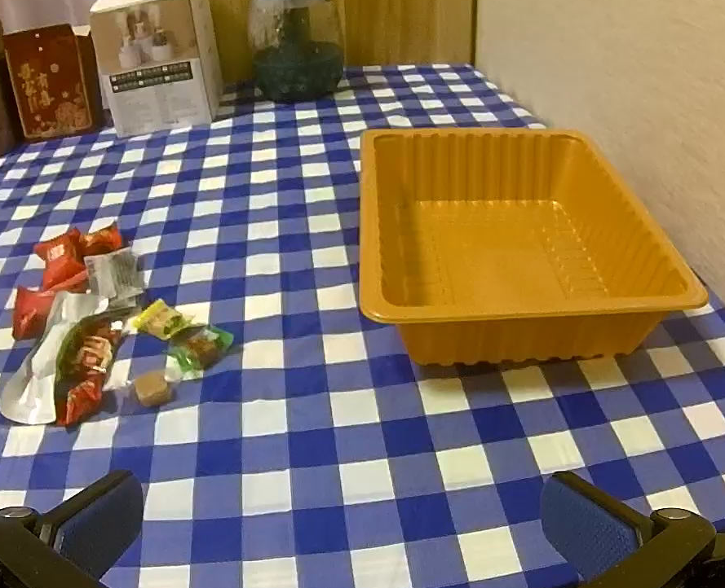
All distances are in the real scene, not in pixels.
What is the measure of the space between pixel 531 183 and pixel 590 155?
0.229 feet

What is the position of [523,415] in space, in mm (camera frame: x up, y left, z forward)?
(-73, -99, 358)

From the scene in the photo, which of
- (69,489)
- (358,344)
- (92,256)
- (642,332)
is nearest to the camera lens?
(69,489)

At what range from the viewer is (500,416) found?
1.175ft

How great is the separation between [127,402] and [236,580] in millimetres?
155

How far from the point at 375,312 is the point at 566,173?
0.999 feet

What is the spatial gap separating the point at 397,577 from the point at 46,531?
9.09 inches

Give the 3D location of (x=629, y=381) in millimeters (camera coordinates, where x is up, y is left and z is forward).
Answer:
(-56, -177, 373)

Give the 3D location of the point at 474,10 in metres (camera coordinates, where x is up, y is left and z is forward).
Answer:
(0.447, -0.177, 0.877)

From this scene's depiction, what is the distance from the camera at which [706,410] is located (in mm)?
348

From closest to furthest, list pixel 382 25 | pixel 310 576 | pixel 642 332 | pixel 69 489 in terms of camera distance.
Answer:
pixel 310 576 < pixel 69 489 < pixel 642 332 < pixel 382 25

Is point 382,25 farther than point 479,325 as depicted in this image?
Yes

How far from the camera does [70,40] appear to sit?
692 mm

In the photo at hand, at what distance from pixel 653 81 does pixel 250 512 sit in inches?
19.20

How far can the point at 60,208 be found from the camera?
2.005 ft

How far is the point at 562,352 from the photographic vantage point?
38.1 centimetres

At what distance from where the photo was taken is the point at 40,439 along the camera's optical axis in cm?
35.0

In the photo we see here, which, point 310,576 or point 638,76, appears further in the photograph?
point 638,76

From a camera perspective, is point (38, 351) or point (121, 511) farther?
point (38, 351)

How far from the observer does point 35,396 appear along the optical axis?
0.370 meters

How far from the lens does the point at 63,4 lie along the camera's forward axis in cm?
147.4

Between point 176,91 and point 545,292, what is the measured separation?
53.7 cm

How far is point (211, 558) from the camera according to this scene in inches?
11.25
